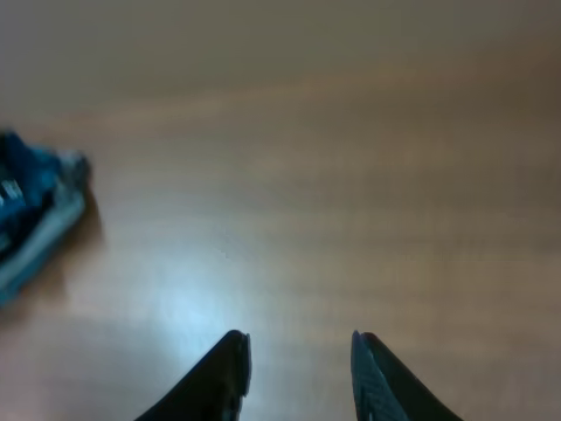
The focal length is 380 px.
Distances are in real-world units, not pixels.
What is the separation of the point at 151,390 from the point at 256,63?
0.449 metres

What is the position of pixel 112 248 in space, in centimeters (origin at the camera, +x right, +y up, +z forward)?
(-23.5, -5.3, 54.5)

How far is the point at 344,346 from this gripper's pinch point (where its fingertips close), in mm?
291

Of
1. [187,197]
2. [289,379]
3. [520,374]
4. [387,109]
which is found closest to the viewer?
[520,374]

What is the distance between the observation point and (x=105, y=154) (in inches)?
26.16

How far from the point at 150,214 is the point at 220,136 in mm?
154

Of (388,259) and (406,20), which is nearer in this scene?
(388,259)

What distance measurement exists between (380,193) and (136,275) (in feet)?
1.078

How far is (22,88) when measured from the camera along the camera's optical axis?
718mm

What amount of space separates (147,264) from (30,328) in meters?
0.186

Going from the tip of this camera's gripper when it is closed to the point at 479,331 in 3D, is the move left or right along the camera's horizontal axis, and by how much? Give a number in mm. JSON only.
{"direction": "right", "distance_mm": 172}

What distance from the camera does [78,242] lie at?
577 millimetres

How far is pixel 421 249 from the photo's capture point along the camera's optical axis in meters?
0.382

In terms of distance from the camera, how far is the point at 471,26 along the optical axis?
1.459ft

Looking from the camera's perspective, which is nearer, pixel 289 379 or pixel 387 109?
pixel 289 379

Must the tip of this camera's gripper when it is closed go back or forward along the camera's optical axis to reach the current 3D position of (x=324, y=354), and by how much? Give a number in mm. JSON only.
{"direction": "forward", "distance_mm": 272}

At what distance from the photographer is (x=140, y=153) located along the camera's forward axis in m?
0.630

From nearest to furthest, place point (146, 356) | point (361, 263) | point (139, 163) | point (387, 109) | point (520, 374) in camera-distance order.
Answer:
point (520, 374) → point (361, 263) → point (146, 356) → point (387, 109) → point (139, 163)

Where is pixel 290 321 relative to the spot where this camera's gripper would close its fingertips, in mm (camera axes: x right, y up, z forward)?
(6, -81, 302)

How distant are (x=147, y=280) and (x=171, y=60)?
333 mm

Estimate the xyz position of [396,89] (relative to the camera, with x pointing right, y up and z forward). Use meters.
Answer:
(0.156, 0.162, 0.499)

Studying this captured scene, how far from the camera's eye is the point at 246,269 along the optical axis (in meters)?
0.447

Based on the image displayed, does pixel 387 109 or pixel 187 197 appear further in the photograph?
pixel 187 197

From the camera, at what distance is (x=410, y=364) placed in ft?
1.098

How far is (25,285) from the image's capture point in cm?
57.2

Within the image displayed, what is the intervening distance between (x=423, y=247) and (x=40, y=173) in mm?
534

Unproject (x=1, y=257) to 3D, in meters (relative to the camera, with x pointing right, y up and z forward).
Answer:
(-0.376, -0.064, 0.528)
